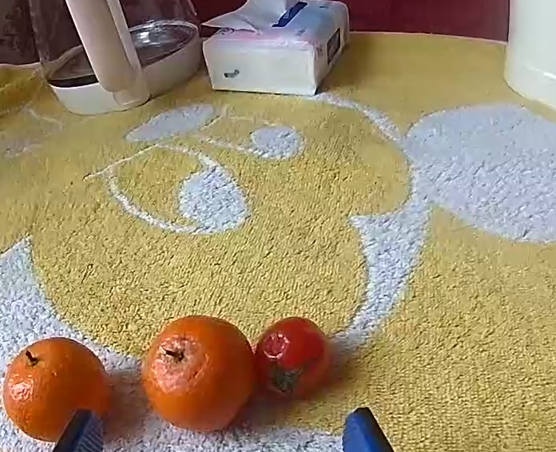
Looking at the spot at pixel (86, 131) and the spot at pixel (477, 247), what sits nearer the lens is the spot at pixel (477, 247).
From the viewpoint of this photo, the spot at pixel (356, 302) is twenty centimetres away.
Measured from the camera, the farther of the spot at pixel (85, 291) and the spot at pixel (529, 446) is the spot at pixel (85, 291).
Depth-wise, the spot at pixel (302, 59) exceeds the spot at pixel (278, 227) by eleven centimetres.
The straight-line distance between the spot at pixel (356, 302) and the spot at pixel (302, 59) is twenty-two centimetres.
